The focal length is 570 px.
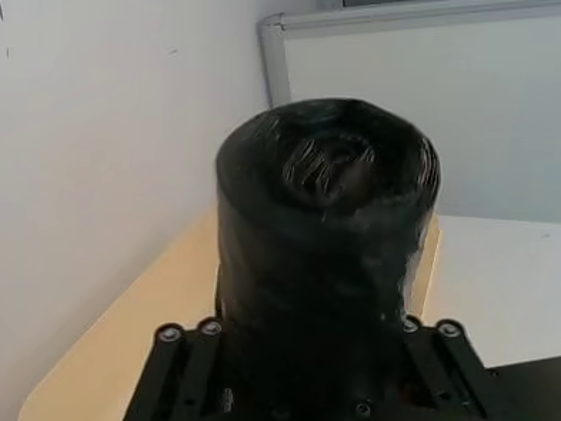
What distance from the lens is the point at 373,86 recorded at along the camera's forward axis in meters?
0.793

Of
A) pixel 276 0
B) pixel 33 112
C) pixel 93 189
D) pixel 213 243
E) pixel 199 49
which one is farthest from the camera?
pixel 276 0

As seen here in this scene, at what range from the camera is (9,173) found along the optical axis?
1.445ft

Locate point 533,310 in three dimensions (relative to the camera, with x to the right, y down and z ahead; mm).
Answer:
(230, 91, 499)

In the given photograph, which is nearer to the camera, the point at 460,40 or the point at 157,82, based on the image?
the point at 157,82

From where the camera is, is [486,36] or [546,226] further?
[486,36]

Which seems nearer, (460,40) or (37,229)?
(37,229)

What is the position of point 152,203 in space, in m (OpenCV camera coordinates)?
(-0.136, -0.007, 0.608)

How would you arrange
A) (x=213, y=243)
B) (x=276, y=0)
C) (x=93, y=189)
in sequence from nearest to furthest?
1. (x=93, y=189)
2. (x=213, y=243)
3. (x=276, y=0)

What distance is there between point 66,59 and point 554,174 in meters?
0.623

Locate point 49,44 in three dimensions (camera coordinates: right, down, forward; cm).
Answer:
(-18.9, -13.5, 47.2)

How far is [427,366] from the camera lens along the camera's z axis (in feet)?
0.447

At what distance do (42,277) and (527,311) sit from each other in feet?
1.397

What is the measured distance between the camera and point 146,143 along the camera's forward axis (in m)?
0.594

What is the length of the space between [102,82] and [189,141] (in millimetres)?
153

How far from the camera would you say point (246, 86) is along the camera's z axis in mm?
795

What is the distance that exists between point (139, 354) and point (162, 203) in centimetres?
19.4

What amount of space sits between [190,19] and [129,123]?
0.553 feet

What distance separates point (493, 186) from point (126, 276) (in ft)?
1.712

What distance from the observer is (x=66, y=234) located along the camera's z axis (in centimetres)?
49.6

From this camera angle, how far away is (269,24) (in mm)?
809

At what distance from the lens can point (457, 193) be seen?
820mm

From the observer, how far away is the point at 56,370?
40.0 centimetres
